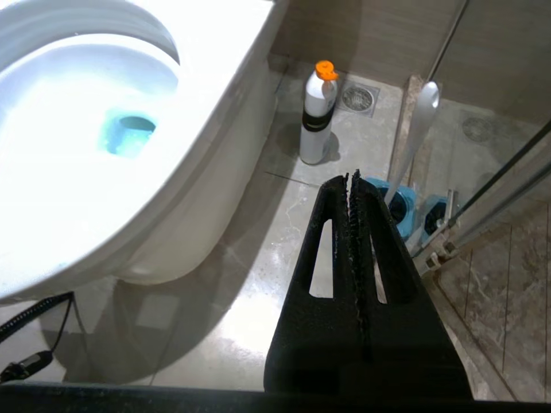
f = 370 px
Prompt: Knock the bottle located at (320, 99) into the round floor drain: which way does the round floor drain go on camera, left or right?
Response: right

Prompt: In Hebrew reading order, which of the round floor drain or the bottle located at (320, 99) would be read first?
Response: the round floor drain

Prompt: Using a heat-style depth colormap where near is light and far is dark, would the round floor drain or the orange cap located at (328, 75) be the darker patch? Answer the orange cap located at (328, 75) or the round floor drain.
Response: the round floor drain

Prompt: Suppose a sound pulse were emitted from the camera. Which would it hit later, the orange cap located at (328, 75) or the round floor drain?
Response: the round floor drain

